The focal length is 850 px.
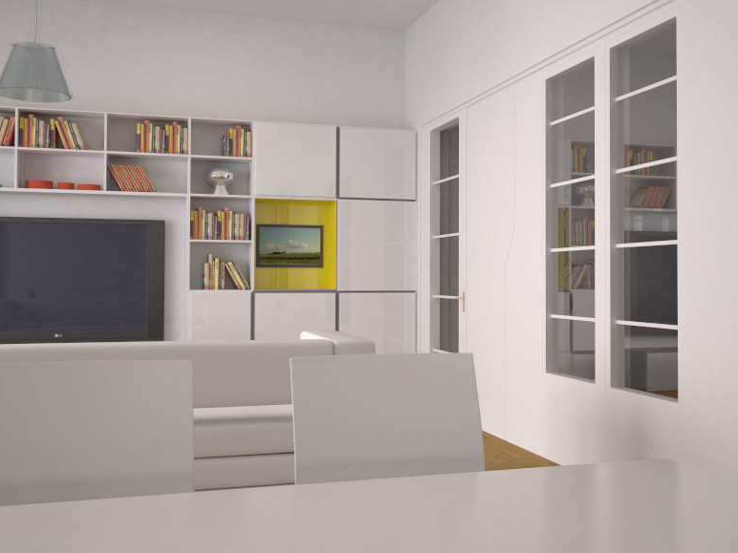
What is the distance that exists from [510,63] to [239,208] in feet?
9.62

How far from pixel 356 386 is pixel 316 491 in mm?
535

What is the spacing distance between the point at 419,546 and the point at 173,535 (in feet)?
1.25

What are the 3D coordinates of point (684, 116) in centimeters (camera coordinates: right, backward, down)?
(148, -388, -75)

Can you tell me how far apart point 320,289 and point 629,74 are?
12.4ft

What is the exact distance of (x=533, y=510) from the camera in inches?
56.9

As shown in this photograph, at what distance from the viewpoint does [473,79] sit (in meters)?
6.41

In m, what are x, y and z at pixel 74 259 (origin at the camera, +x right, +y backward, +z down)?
(-2.45, -7.17, -0.14)

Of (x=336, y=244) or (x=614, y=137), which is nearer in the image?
(x=614, y=137)

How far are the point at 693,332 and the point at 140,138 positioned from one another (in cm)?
497

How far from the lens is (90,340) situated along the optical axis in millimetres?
7218

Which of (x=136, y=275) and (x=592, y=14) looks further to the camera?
(x=136, y=275)

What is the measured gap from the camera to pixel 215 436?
3.49 metres

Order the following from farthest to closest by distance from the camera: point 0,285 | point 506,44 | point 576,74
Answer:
point 0,285 → point 506,44 → point 576,74

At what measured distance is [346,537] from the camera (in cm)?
131

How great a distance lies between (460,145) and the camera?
6658 mm

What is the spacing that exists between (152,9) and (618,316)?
5095 mm

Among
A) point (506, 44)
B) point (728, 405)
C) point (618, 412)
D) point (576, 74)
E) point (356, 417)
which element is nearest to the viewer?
point (356, 417)

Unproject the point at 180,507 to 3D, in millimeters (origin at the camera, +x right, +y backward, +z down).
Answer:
(-324, -1486, 398)

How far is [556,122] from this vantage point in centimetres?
519

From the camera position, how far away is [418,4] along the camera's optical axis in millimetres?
7299

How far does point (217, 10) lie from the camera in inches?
297
